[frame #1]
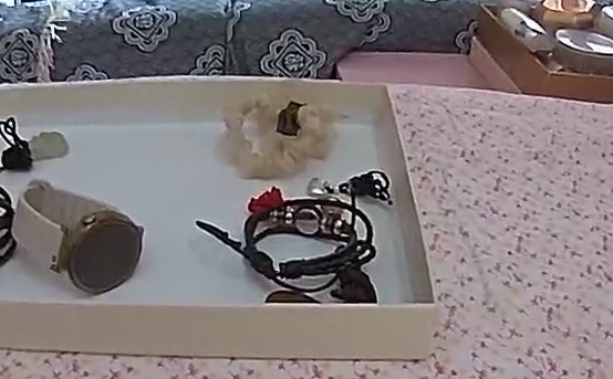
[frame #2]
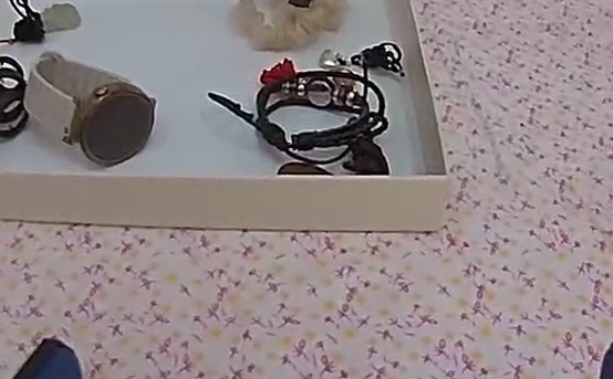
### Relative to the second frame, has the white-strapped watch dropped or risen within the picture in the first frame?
dropped

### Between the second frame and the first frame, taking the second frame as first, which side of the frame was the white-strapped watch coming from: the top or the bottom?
the top

